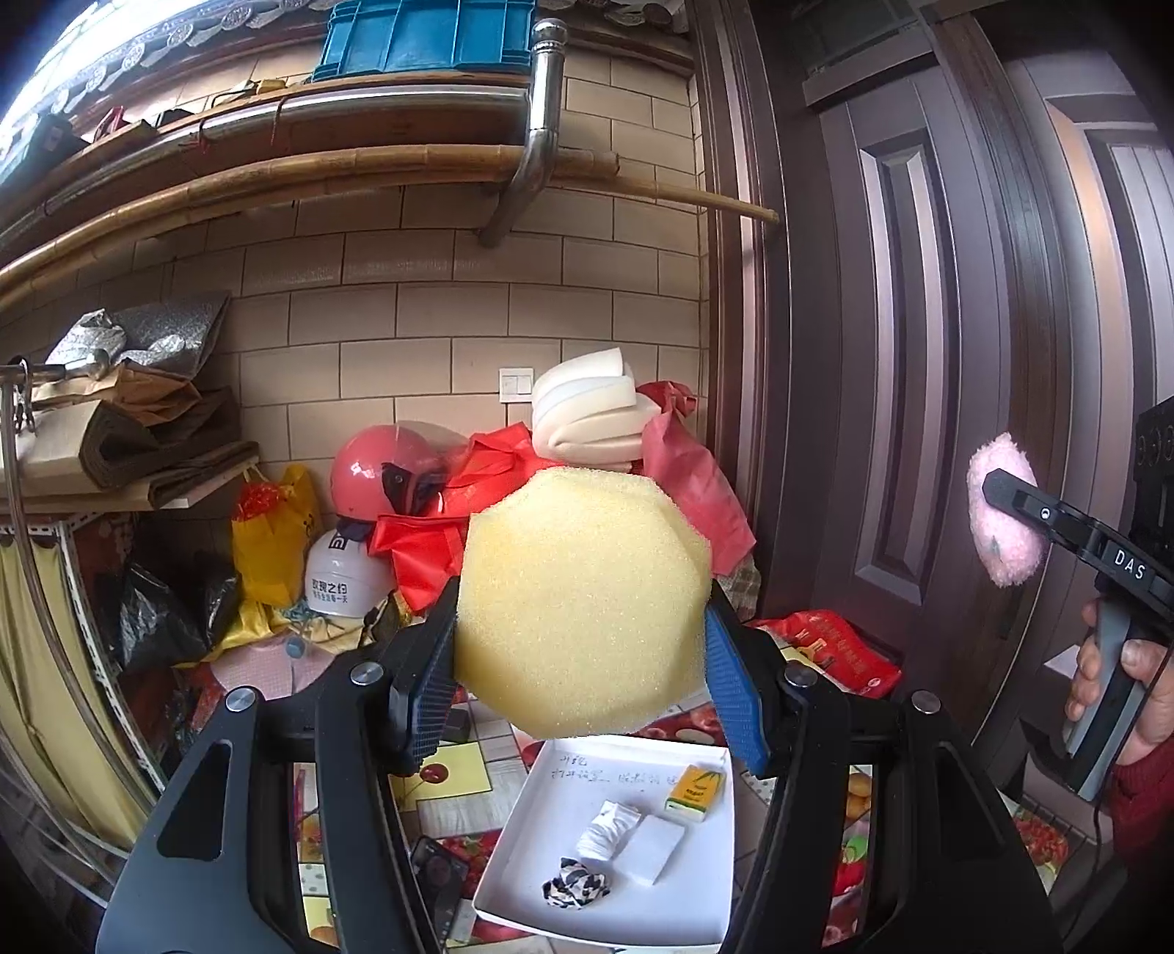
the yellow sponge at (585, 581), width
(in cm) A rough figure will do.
6 cm
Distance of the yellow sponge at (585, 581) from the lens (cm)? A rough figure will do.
10 cm
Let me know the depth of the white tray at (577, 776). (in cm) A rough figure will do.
52 cm
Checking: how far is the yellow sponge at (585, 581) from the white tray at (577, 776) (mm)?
564 mm
